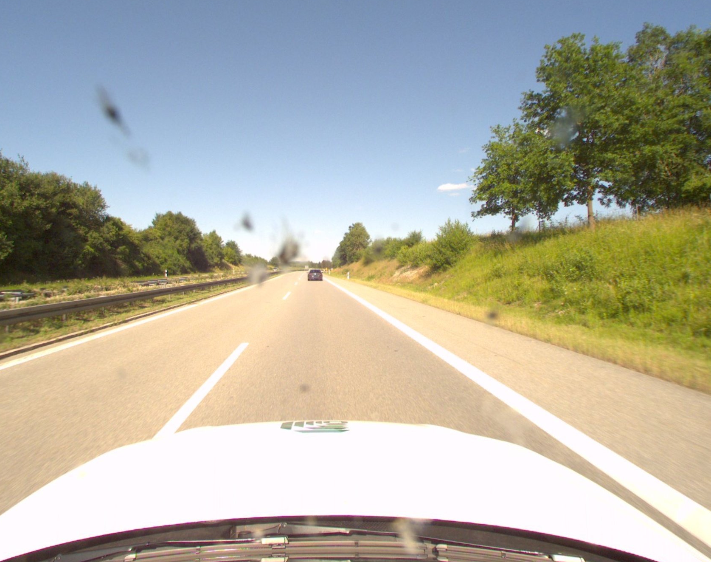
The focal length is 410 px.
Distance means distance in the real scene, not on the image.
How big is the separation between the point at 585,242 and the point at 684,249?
5.64m

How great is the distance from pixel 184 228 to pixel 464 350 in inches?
2839

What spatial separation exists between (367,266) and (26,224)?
5609 centimetres

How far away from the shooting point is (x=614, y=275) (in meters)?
15.1

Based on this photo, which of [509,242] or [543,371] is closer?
[543,371]

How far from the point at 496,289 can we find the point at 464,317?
953 cm

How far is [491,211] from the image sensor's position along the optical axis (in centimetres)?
3669

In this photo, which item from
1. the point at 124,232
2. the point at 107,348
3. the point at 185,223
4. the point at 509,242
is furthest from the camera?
the point at 185,223

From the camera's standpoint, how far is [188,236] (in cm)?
7154

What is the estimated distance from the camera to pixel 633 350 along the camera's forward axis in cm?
696

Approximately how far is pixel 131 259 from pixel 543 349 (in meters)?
52.4

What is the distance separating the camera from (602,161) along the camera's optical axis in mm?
23746

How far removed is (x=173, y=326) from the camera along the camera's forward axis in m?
10.6

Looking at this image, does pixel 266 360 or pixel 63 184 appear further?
pixel 63 184

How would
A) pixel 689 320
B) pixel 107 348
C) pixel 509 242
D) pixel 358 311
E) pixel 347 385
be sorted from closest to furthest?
pixel 347 385 < pixel 107 348 < pixel 689 320 < pixel 358 311 < pixel 509 242

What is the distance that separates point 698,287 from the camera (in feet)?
38.9

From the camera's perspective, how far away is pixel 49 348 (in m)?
7.64

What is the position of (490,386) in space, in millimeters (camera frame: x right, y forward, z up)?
(1623, 5402, -1279)

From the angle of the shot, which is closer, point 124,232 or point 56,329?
point 56,329

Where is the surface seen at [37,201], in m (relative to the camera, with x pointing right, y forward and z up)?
(-25.73, 30.19, 6.24)

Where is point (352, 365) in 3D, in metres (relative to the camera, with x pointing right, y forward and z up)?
(-0.10, 6.35, -1.27)

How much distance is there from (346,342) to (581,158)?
19.9 metres

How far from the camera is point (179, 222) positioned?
71.7 meters
